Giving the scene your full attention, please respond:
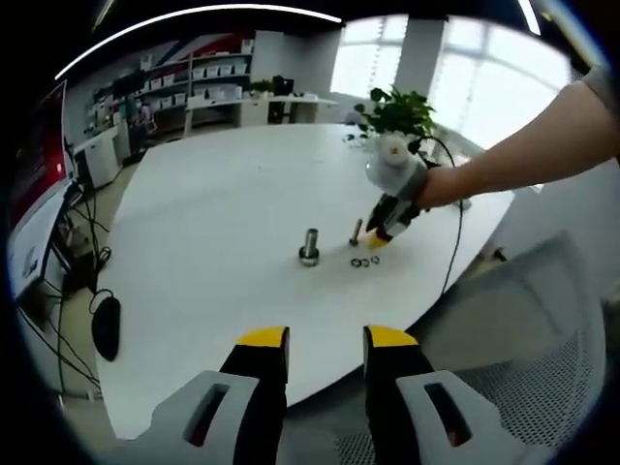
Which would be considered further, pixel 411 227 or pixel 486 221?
pixel 486 221

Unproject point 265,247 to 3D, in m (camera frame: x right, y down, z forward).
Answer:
(-0.105, 0.019, 0.366)

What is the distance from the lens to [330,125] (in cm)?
123.8

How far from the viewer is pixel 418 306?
0.314m

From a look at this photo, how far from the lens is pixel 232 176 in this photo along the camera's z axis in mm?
546

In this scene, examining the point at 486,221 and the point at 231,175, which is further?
the point at 486,221

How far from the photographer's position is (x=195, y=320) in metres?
0.238

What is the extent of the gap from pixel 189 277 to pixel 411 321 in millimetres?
373

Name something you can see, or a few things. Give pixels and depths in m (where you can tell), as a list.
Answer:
- grey mesh chair (523, 338)
- washers (365, 262): 0.375 m
- potted plant (397, 107): 0.794 m
- short bolt (356, 232): 0.389 m
- cable (459, 232)
- stud (309, 247): 0.330 m

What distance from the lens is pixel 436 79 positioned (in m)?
1.804

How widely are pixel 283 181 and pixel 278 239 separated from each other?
0.235 meters

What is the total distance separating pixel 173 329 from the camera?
0.711 ft

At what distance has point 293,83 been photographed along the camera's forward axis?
3017 mm

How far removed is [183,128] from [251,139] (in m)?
4.471

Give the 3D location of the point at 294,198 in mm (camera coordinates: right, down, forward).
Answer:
(-70, -96, 501)

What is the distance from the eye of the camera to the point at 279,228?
1.348 ft

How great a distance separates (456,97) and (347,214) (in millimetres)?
2686

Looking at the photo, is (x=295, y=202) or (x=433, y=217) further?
(x=433, y=217)
